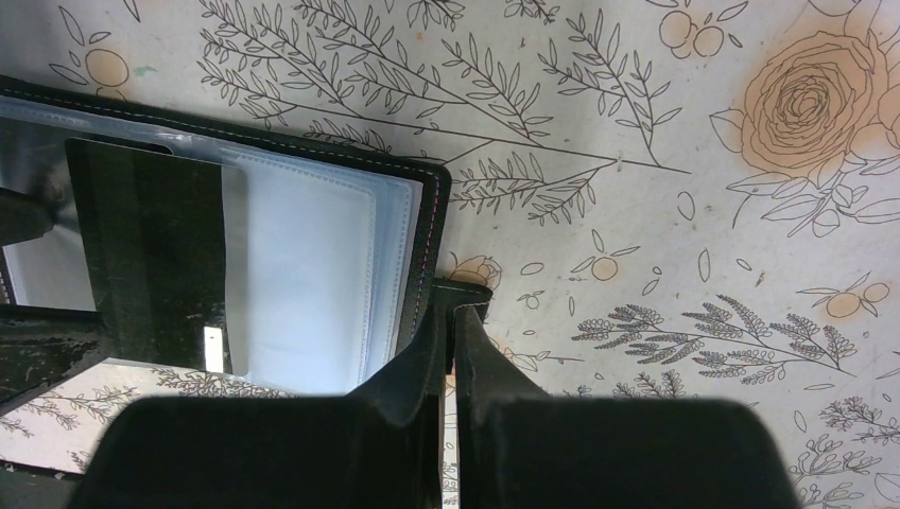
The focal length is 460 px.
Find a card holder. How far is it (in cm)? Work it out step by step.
Position in the image: (319, 223)
Edges: (53, 217), (428, 293)
Apparent size = √((428 - 53)² + (293 - 217)²) = 383 px
Physical size ≈ 13.0 cm
Distance from the camera = focal length × physical size / apparent size = 460 × 13.0 / 383 = 15.6 cm
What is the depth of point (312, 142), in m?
0.15
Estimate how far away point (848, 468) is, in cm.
20.1
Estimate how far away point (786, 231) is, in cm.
15.4
